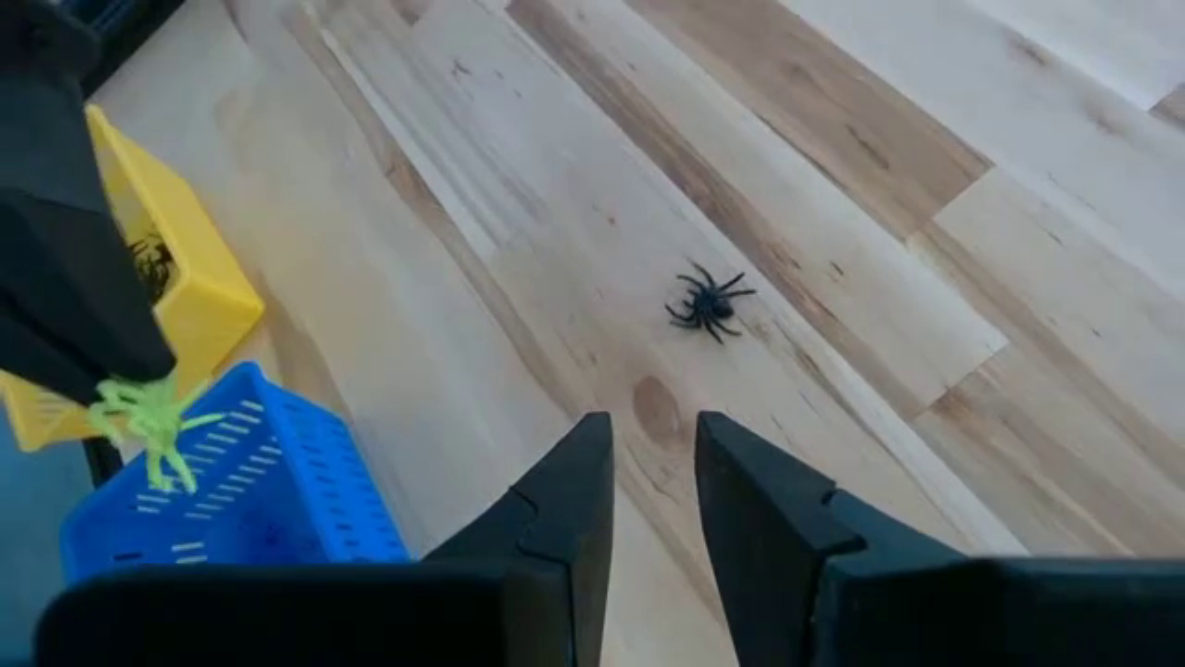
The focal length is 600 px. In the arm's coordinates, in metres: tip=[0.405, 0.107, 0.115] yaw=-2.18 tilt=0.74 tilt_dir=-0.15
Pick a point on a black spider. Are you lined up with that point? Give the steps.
Black spider: at (706, 302)
Spot straight below the gripper: (759, 473)
Offset right in the image ≈ -0.016 m
Offset up in the image ≈ 0.066 m
Image right, in the arm's axes = (cos(yaw), sin(yaw)) = (cos(-2.18), sin(-2.18)) = (-0.572, -0.820)
Image up, in the arm's axes = (-sin(yaw), cos(yaw)) = (0.820, -0.572)
Move = offset right × image right + offset up × image up = -0.016 × (-0.572, -0.820) + 0.066 × (0.820, -0.572) = (0.063, -0.025) m
New position = tip + move = (0.405, 0.107) + (0.063, -0.025) = (0.468, 0.082) m
Length of the move = √(0.063² + (-0.025)²) = 0.068 m
Lined up (within 0.02 m)? 0.068 ≥ 0.02, so no
